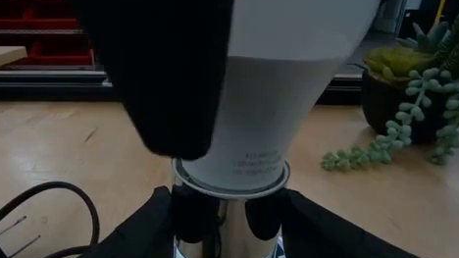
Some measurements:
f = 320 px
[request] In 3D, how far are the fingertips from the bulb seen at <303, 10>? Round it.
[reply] Something like 0.07 m.
